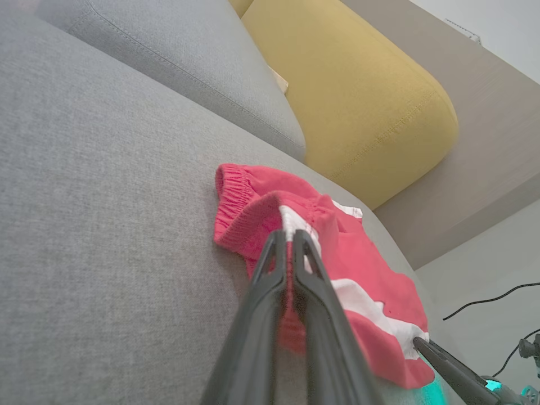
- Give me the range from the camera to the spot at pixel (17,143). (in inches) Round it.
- 5 in.
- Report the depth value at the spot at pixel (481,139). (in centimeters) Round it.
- 77 cm.
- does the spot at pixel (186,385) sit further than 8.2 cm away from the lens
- Yes.
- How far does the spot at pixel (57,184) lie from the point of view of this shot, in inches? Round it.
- 5 in.
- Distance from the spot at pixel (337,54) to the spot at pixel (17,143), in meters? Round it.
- 0.89 m.
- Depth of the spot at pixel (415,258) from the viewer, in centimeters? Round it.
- 89 cm.
